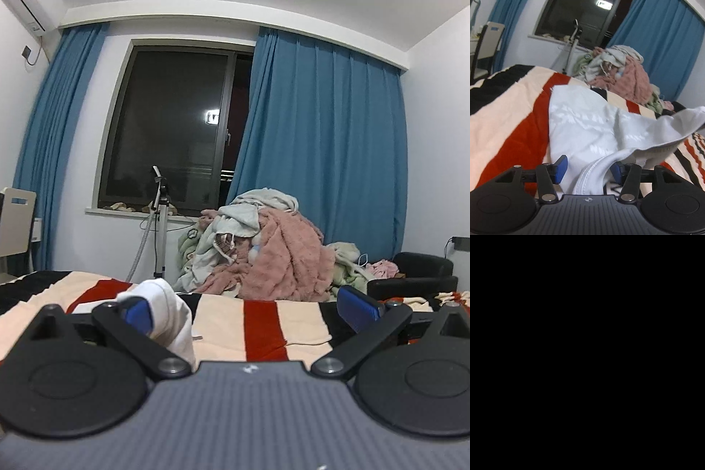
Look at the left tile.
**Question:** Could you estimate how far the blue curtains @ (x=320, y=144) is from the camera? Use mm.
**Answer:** The blue curtains @ (x=320, y=144) has a depth from the camera of 1813 millimetres.

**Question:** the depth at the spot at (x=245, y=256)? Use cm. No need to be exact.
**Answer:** The range from the camera to the spot at (x=245, y=256) is 134 centimetres.

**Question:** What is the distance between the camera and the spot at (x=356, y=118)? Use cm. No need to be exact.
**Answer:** The range from the camera to the spot at (x=356, y=118) is 182 centimetres.

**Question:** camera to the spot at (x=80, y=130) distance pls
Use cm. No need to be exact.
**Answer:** The distance from the camera to the spot at (x=80, y=130) is 173 centimetres.

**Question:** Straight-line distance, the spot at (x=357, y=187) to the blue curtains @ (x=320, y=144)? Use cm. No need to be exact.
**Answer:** Between the spot at (x=357, y=187) and the blue curtains @ (x=320, y=144), the distance is 43 centimetres.

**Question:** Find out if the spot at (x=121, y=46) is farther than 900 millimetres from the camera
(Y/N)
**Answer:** Y.

